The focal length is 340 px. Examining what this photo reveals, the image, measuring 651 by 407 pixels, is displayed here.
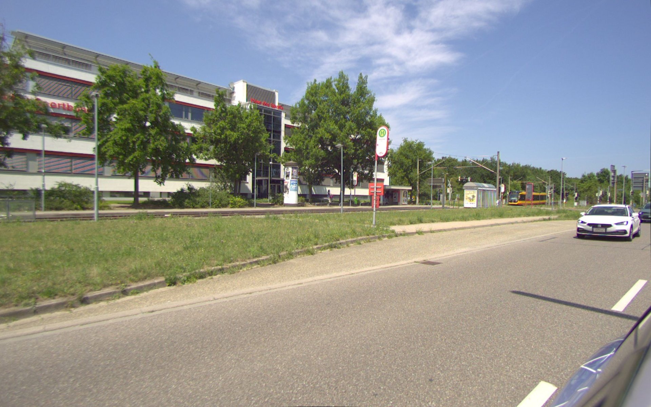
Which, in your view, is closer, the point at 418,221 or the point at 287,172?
the point at 418,221

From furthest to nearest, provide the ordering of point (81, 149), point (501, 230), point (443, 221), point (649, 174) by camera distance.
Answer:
point (649, 174) → point (81, 149) → point (443, 221) → point (501, 230)

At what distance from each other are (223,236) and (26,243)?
4.22m

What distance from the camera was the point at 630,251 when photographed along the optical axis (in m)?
10.1

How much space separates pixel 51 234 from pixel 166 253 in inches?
154

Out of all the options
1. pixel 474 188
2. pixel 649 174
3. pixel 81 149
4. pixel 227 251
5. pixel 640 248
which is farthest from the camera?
pixel 649 174

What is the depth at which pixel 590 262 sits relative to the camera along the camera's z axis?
8.37 meters

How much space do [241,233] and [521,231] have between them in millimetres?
13077

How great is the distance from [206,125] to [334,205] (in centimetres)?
1565

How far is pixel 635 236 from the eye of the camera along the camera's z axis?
1336 cm

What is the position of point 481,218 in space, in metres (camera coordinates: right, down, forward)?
(10.03, 1.16, 21.09)

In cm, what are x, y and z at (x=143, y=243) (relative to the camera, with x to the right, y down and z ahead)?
(-427, 100, 807)

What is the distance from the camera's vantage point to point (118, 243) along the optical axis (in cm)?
785

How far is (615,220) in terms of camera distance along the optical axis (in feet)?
43.7

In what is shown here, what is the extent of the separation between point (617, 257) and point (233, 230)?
10.9 metres

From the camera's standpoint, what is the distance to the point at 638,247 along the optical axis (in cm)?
1101

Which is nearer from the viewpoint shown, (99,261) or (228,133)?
(99,261)

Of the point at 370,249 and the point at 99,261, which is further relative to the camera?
the point at 370,249

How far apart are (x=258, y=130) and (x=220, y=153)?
13.0 feet

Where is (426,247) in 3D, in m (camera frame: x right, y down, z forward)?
(3.28, 1.44, 10.56)

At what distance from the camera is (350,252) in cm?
917

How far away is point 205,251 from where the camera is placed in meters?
7.32

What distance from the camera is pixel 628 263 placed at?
8.22 meters
